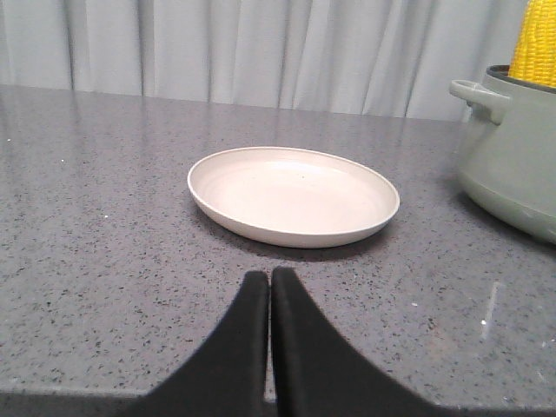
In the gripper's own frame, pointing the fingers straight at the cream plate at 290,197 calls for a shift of 1.1 inches to the right and 3.6 inches down.
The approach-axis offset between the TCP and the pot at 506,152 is 10.4 inches.
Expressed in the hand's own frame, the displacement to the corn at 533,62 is 9.9 inches to the right, 1.4 inches up and 12.2 inches forward.
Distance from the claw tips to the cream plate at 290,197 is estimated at 12.1 inches.
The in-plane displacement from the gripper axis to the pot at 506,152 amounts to 8.6 inches to the right and 1.5 inches down.
